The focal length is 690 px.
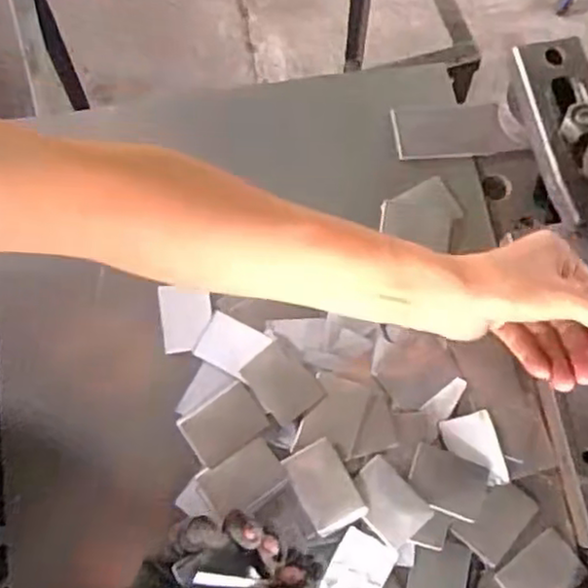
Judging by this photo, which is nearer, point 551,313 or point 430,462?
point 551,313

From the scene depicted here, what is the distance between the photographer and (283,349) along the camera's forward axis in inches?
17.71

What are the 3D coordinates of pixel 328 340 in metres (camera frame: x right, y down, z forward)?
(0.023, 0.031, 0.453)

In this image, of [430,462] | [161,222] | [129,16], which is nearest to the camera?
[161,222]

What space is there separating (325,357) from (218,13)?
1.26 m

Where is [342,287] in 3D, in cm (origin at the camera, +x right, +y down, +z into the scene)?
(2.5, -0.3, 35.6)

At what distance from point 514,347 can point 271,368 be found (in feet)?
0.49

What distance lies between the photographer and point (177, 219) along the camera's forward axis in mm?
336

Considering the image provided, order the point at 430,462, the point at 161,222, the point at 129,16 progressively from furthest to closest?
the point at 129,16, the point at 430,462, the point at 161,222

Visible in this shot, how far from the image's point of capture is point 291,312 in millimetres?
460

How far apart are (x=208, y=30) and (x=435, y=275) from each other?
1.32 metres

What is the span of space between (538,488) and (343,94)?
0.31m

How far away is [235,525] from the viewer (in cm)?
34.5

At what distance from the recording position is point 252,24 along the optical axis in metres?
1.52

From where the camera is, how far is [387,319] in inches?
14.44

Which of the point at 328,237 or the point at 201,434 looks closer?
the point at 328,237

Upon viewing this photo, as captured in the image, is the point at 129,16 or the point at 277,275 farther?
the point at 129,16

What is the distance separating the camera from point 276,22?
1526mm

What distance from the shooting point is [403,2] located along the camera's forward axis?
4.986 feet

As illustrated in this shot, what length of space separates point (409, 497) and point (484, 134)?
0.27m

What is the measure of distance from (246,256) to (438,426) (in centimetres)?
17.9

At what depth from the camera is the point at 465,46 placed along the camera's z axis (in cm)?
81.3

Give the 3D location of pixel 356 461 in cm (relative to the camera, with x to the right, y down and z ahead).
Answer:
(3.9, 10.4, 42.4)
